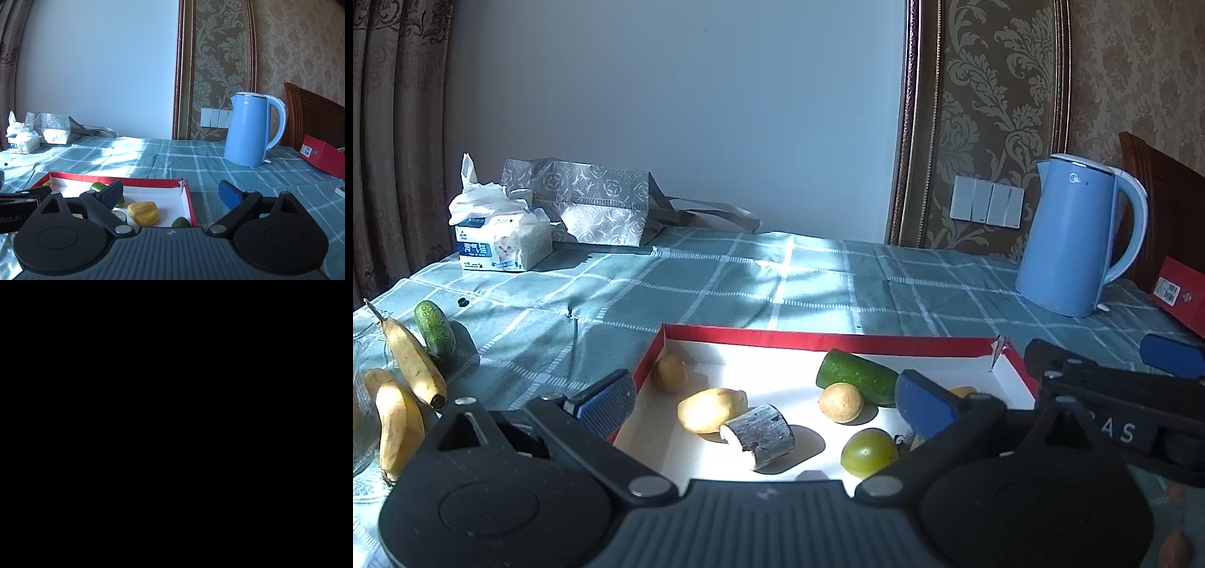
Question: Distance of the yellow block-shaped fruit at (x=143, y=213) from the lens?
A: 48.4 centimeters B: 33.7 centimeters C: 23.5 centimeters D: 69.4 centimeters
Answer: C

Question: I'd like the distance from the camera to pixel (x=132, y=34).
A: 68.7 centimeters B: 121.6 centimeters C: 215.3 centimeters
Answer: A

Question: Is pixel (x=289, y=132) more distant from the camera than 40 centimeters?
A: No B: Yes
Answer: B

